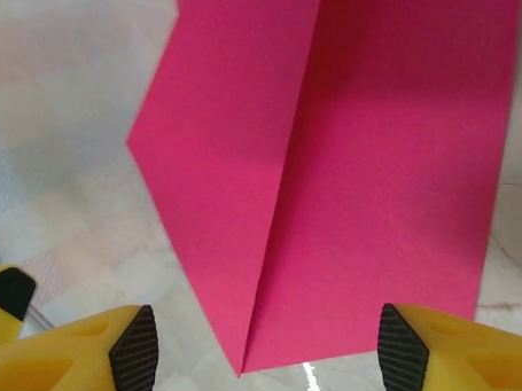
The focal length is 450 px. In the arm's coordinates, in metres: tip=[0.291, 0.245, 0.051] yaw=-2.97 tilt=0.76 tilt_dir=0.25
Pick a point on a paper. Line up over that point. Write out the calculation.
Paper: at (381, 218)
Where the gripper would land: (371, 235)
Offset right in the image ≈ 0.002 m
Offset up in the image ≈ 0.006 m
Image right, in the arm's axes = (cos(yaw), sin(yaw)) = (cos(-2.97), sin(-2.97)) = (-0.985, -0.171)
Image up, in the arm's axes = (-sin(yaw), cos(yaw)) = (0.171, -0.985)
Move = offset right × image right + offset up × image up = 0.002 × (-0.985, -0.171) + 0.006 × (0.171, -0.985) = (-0.001, -0.006) m
New position = tip + move = (0.291, 0.245) + (-0.001, -0.006) = (0.290, 0.239) m
Distance to move = √((-0.001)² + (-0.006)²) = 0.006 m
Lined up to begin with (within 0.02 m)? 0.006 < 0.02, so yes
